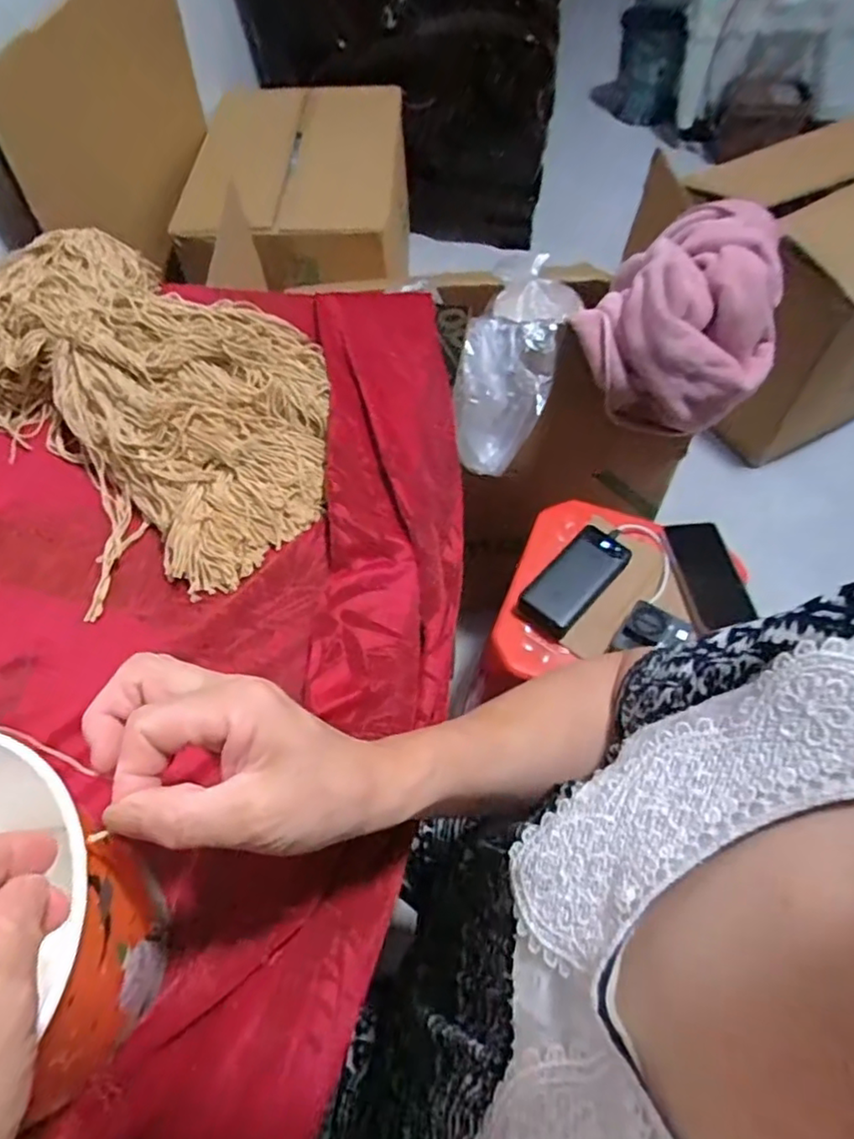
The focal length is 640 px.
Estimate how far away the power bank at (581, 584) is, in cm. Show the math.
Edge pixels: (614, 533), (531, 626)
Physical size ≈ 16.1 cm
Apparent size = √((614 − 531)² + (626 − 533)²) = 125 px
Distance from the camera = focal length × physical size / apparent size = 640 × 16.1 / 125 = 82.4 cm
